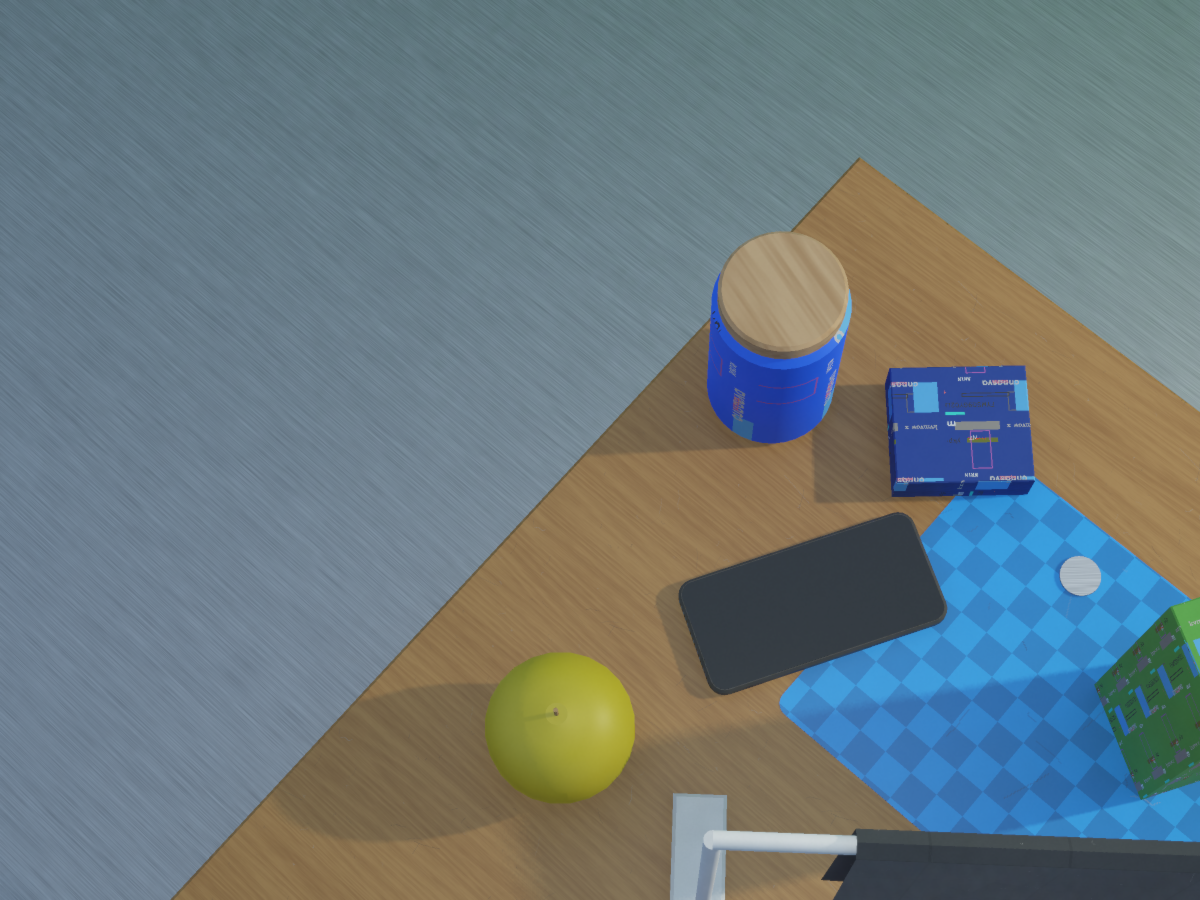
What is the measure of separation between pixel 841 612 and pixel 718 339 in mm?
181

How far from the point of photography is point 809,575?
1140 millimetres

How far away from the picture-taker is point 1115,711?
1.096 metres

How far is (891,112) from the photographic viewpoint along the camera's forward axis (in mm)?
2237

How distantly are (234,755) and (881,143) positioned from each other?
0.978 metres

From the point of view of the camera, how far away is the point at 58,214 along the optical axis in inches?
87.76

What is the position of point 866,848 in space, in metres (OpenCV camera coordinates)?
(0.092, 0.138, 0.682)

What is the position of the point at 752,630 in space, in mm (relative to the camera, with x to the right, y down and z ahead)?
(87, 104, 1130)

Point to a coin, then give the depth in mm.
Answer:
(1080, 576), 1141 mm

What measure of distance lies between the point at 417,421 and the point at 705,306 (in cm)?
34.0

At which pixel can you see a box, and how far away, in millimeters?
(959, 431), 1145 millimeters

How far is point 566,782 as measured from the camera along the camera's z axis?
1.053 m

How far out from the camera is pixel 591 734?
1050 mm

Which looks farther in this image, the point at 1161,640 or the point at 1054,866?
the point at 1161,640

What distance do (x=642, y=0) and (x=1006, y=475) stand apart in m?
1.291

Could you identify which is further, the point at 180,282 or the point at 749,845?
the point at 180,282

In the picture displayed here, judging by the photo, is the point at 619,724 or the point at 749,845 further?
the point at 619,724

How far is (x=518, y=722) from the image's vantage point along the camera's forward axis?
1.053 metres

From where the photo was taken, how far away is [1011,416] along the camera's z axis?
1.147 meters
